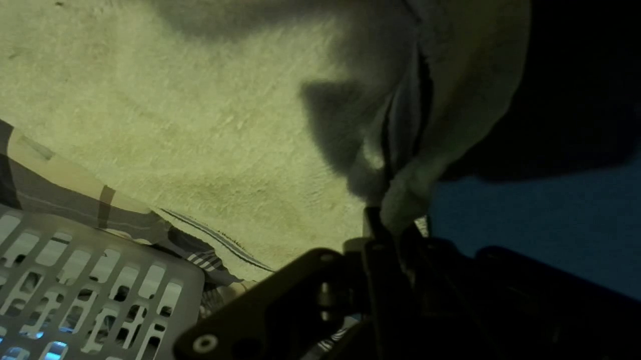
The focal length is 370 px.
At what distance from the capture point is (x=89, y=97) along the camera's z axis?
0.569ft

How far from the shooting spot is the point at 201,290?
58.4 cm

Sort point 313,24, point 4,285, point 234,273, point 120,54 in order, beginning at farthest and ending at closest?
point 4,285
point 234,273
point 120,54
point 313,24

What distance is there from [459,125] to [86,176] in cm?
28.8

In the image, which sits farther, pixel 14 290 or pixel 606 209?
pixel 14 290

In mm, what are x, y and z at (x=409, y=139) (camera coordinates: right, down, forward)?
(33, -17, 140)

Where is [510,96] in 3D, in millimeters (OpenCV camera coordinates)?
(61, -28, 119)

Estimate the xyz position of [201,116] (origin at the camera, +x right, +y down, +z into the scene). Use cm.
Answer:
(-5.5, -3.0, 16.8)

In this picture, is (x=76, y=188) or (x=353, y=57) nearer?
(x=353, y=57)

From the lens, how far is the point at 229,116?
16.4 centimetres

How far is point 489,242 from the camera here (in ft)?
0.642

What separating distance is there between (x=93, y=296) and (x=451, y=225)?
476 mm

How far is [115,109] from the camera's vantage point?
0.178 meters

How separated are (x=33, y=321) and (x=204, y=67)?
457 millimetres

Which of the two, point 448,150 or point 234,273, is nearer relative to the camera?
point 448,150

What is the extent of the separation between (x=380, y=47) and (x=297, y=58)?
30 mm

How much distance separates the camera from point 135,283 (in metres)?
0.517

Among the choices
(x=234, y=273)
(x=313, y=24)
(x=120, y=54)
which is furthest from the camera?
(x=234, y=273)

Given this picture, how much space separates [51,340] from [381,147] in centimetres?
47.6

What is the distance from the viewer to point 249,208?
0.214 meters

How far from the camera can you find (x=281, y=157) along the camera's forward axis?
0.587 feet

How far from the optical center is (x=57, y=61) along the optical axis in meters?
0.158

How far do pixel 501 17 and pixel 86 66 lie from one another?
16.0 centimetres
